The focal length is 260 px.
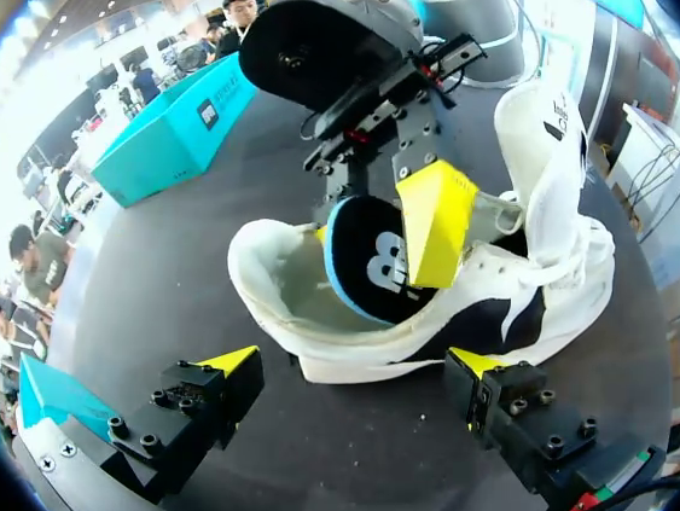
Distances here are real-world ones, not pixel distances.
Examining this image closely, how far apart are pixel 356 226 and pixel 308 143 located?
0.969 feet

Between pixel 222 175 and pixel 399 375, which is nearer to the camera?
pixel 399 375

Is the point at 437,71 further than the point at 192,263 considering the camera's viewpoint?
No

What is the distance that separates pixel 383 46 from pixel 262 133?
374mm

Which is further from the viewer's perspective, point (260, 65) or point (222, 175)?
point (222, 175)

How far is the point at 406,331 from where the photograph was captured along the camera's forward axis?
105 millimetres

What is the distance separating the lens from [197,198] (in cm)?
35.6

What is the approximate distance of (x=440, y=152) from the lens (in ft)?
0.27

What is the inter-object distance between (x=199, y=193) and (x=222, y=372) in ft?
1.22

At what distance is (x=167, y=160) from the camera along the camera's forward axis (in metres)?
0.35

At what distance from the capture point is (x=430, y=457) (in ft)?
0.45

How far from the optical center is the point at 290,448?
0.527 ft

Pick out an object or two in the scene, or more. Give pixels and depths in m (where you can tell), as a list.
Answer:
- shoe (538, 286)
- insole (375, 262): 0.112 m

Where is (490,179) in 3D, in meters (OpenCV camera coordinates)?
(0.174, -0.089, 0.251)

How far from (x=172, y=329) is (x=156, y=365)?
0.05 metres

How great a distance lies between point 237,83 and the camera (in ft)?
1.55

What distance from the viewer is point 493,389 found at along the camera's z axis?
0.196 feet

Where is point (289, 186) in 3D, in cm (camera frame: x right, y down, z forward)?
(-6.5, -8.7, 31.2)
